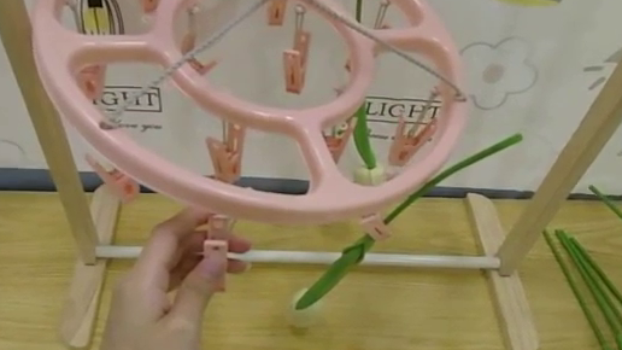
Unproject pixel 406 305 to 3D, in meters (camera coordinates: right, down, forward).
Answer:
(0.096, 0.146, 0.603)

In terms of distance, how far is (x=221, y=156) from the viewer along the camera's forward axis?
1.374 ft

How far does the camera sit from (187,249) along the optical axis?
37.3 cm

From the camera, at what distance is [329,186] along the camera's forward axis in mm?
359

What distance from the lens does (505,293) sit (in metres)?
0.610

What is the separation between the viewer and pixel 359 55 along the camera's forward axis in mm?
435

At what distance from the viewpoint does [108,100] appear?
601mm

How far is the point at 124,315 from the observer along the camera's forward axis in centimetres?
31.9

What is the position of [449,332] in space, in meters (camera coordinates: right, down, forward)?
(0.135, 0.170, 0.585)

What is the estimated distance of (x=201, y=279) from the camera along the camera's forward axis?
34.9cm

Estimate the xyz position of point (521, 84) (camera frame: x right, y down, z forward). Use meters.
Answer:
(0.209, -0.099, 0.621)

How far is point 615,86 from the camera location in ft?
1.469
